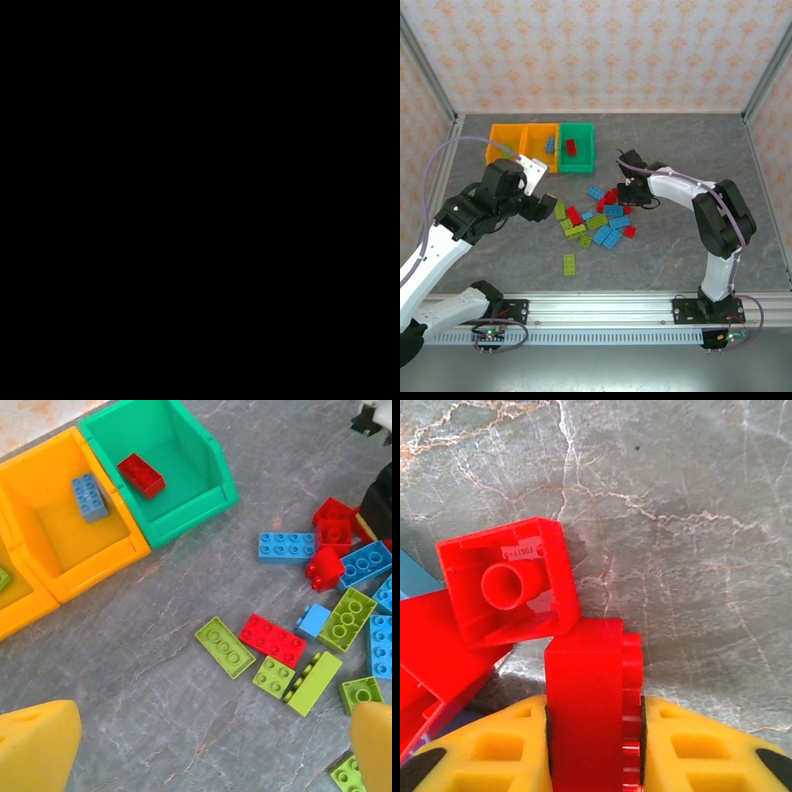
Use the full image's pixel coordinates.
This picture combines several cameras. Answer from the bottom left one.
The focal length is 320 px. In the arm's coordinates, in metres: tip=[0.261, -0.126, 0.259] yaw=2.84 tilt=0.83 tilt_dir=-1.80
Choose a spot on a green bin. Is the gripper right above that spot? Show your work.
Green bin: at (197, 502)
Where the gripper would land: (236, 721)
Offset right in the image ≈ -0.035 m
Offset up in the image ≈ 0.235 m
Image right, in the arm's axes = (cos(yaw), sin(yaw)) = (cos(2.84), sin(2.84)) = (-0.955, 0.297)
Image up, in the arm's axes = (-sin(yaw), cos(yaw)) = (-0.297, -0.955)
Move = offset right × image right + offset up × image up = -0.035 × (-0.955, 0.297) + 0.235 × (-0.297, -0.955) = (-0.036, -0.235) m
Goal = tip + move = (0.261, -0.126) + (-0.036, -0.235) = (0.225, -0.361) m
Distance to move = √((-0.036)² + (-0.235)²) = 0.238 m
Lined up (within 0.02 m)? 0.238 ≥ 0.02, so no
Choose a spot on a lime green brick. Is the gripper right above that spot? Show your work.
Lime green brick: at (227, 646)
Where the gripper would land: (236, 721)
Offset right in the image ≈ -0.007 m
Offset up in the image ≈ 0.075 m
Image right, in the arm's axes = (cos(yaw), sin(yaw)) = (cos(2.84), sin(2.84)) = (-0.955, 0.297)
Image up, in the arm's axes = (-sin(yaw), cos(yaw)) = (-0.297, -0.955)
Move = offset right × image right + offset up × image up = -0.007 × (-0.955, 0.297) + 0.075 × (-0.297, -0.955) = (-0.016, -0.074) m
Goal = tip + move = (0.261, -0.126) + (-0.016, -0.074) = (0.245, -0.200) m
Distance to move = √((-0.016)² + (-0.074)²) = 0.076 m
Lined up (within 0.02 m)? 0.076 ≥ 0.02, so no
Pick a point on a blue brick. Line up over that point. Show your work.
Blue brick: at (90, 496)
Where the gripper would land: (236, 721)
Offset right in the image ≈ -0.180 m
Offset up in the image ≈ 0.273 m
Image right, in the arm's axes = (cos(yaw), sin(yaw)) = (cos(2.84), sin(2.84)) = (-0.955, 0.297)
Image up, in the arm's axes = (-sin(yaw), cos(yaw)) = (-0.297, -0.955)
Move = offset right × image right + offset up × image up = -0.180 × (-0.955, 0.297) + 0.273 × (-0.297, -0.955) = (0.091, -0.314) m
Goal = tip + move = (0.261, -0.126) + (0.091, -0.314) = (0.352, -0.440) m
Distance to move = √(0.091² + (-0.314)²) = 0.327 m
Lined up before moving (within 0.02 m)? 0.327 ≥ 0.02, so no
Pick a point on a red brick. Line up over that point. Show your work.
Red brick: at (140, 475)
Where the gripper would land: (236, 721)
Offset right in the image ≈ -0.115 m
Offset up in the image ≈ 0.302 m
Image right, in the arm's axes = (cos(yaw), sin(yaw)) = (cos(2.84), sin(2.84)) = (-0.955, 0.297)
Image up, in the arm's axes = (-sin(yaw), cos(yaw)) = (-0.297, -0.955)
Move = offset right × image right + offset up × image up = -0.115 × (-0.955, 0.297) + 0.302 × (-0.297, -0.955) = (0.020, -0.323) m
Goal = tip + move = (0.261, -0.126) + (0.020, -0.323) = (0.281, -0.449) m
Distance to move = √(0.020² + (-0.323)²) = 0.324 m
Lined up before moving (within 0.02 m)? 0.324 ≥ 0.02, so no
